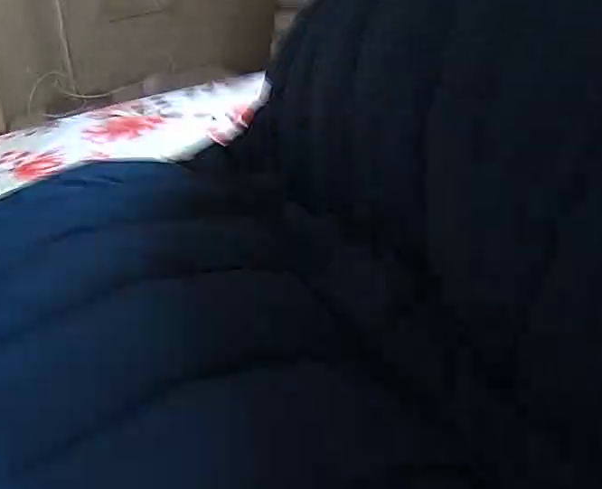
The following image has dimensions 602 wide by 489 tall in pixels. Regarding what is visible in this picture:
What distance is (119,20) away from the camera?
3.772 ft

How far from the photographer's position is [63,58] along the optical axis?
1117 millimetres

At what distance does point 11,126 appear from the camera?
110.0 centimetres

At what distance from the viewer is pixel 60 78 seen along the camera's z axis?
3.710 ft

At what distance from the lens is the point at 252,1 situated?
1.268 meters

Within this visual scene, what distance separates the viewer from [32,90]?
111.6 centimetres

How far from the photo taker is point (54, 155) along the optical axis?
459 mm
